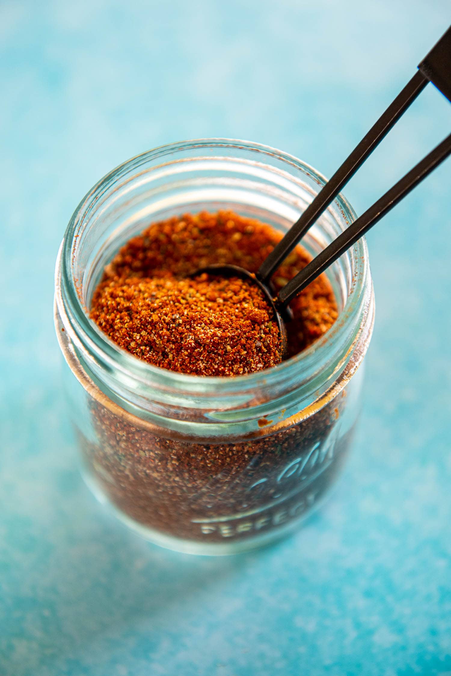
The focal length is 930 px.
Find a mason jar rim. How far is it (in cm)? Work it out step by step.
Position in the image: (174, 378)
Opposite edges: (55, 284), (360, 303)
Size in the image = sqrt((360 - 55)^2 + (303 - 284)^2) = 306 px
Actual size ≈ 6.6 cm
Distance from the camera = focal length * actual size / size in the image = 930 * 6.6 / 306 = 20.1 cm
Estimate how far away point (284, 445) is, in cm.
21.7
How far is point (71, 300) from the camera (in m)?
0.203
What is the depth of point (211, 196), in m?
0.255
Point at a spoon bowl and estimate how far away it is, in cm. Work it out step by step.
Position in the image: (251, 280)
Opposite edges: (216, 263), (287, 338)
Size in the image = sqrt((287 - 216)^2 + (338 - 263)^2) = 103 px
Actual size ≈ 2.6 cm
Distance from the camera = focal length * actual size / size in the image = 930 * 2.6 / 103 = 23.5 cm
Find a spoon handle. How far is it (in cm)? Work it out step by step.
Position in the image: (342, 176)
Opposite edges: (260, 279), (422, 74)
Size in the image = sqrt((422 - 260)^2 + (279 - 74)^2) = 261 px
Actual size ≈ 5.6 cm
Distance from the camera = focal length * actual size / size in the image = 930 * 5.6 / 261 = 20.0 cm
